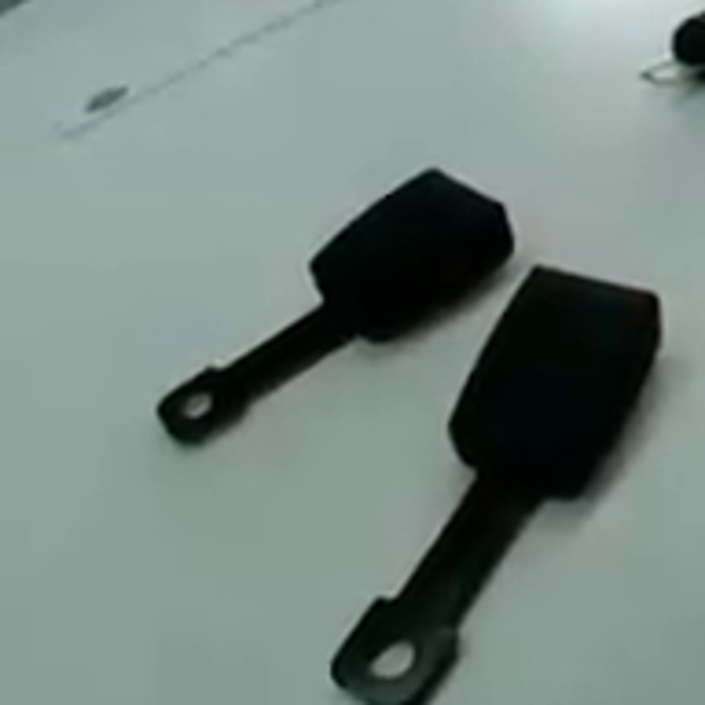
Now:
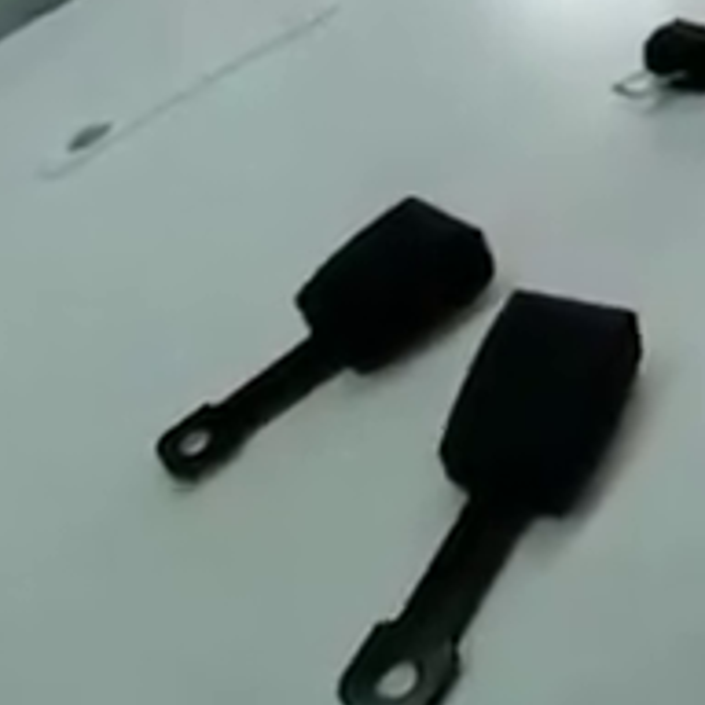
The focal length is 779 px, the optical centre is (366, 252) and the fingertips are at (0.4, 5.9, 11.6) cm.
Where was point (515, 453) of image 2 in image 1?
[528, 432]
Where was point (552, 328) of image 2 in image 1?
[572, 306]
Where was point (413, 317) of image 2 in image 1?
[429, 289]
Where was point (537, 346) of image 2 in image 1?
[556, 324]
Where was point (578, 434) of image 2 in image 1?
[593, 415]
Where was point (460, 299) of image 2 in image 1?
[478, 273]
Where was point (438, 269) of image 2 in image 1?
[457, 242]
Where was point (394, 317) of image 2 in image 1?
[410, 288]
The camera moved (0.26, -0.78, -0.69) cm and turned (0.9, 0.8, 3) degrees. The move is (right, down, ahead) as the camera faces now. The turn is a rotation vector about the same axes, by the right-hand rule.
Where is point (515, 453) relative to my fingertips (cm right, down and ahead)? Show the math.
Match in image 1: (528, 432)
Lens distortion: too large to triangulate
Estimated depth ≈ 23.5 cm
Right of the camera ≈ 4.7 cm
Down from the camera ≈ 6.3 cm
From the fingertips = (right, down, depth) - fingertips = (4.7, 6.3, 23.5) - (0.4, 5.9, 11.6) = (4.3, 0.4, 11.9) cm
Would the fingertips close on that exact spot? no
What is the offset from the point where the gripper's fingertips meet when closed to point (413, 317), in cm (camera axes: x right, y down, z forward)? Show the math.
Match in image 1: (429, 289)
Lens distortion: small
Without the rotation = (429, 289) rotated by (-0.9, -0.8, -3) degrees = (420, 298)
Parallax in y = 298 - 317 = -19 px
Pixels from centre = 298 - 252 = 46 px
Depth = (focal length · move down - pixels from centre · move ahead) / parallax = (779 · (-0.78) - 46 · (-0.69)) / (-19) = (-607.62 - (-31.74)) / (-19) = -575.88 / (-19) = 30.3 cm
Right of the camera = (x - centre x) · depth / focal length = (413 - 366) · 30.3 / 779 = 1.8 cm
Down from the camera = (y - centre y) · depth / focal length = (317 - 252) · 30.3 / 779 = 2.5 cm
From the fingertips = (right, down, depth) - fingertips = (1.8, 2.5, 30.3) - (0.4, 5.9, 11.6) = (1.4, -3.4, 18.7) cm
Would the fingertips close on that exact spot? no
